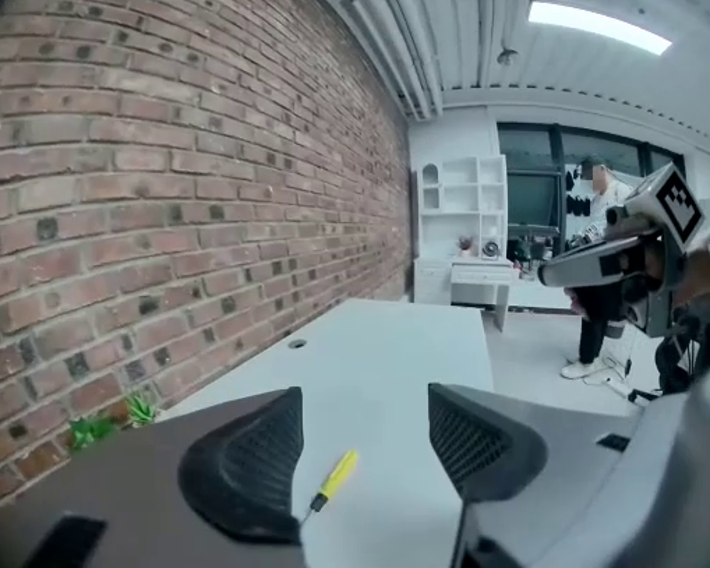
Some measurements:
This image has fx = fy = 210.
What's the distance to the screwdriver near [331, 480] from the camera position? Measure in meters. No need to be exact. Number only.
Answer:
0.21
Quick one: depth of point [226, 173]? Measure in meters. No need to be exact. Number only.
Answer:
0.45
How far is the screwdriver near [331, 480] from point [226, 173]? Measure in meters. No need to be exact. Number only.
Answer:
0.65
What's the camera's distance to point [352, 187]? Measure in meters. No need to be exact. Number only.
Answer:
1.06
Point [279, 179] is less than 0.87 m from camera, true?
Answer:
Yes.
